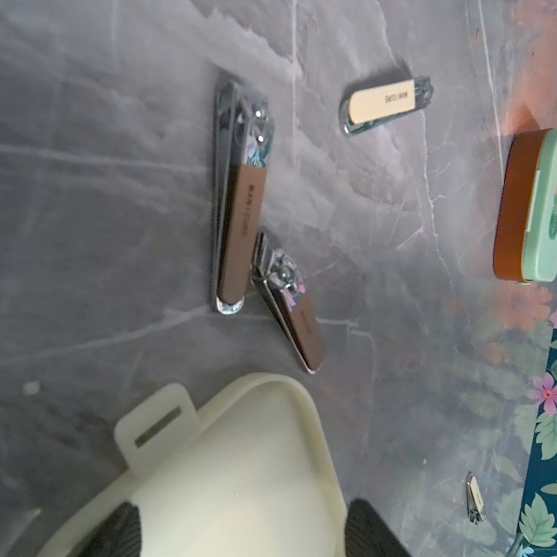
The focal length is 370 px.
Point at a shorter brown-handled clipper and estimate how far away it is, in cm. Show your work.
Position in the image: (290, 308)
Edges: (271, 311), (306, 290)
Size in the image = √((306 - 271)² + (311 - 290)²) = 41 px
Actual size ≈ 1.3 cm
Depth = focal length · actual size / size in the image = 370 · 1.3 / 41 = 11.7 cm
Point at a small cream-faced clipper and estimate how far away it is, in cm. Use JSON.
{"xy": [385, 104], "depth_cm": 15.1}
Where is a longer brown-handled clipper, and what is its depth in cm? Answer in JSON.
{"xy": [238, 201], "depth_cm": 10.3}
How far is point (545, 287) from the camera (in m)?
0.47
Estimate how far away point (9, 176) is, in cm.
7.3
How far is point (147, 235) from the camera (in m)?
0.09
